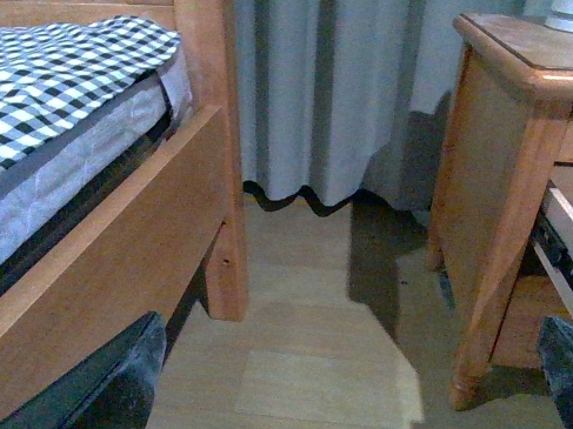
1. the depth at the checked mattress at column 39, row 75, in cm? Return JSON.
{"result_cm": 37.9}
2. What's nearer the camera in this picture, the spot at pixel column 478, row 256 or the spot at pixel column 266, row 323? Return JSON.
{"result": "spot at pixel column 478, row 256"}
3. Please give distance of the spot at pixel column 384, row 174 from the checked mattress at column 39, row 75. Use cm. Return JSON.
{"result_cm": 84.1}
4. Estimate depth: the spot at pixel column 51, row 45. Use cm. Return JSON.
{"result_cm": 47.9}
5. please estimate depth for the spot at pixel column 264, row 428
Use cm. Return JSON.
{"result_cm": 63.1}
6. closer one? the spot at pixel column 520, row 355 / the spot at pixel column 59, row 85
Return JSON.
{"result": "spot at pixel column 59, row 85"}
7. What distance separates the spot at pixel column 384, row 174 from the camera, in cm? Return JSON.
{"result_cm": 110.4}
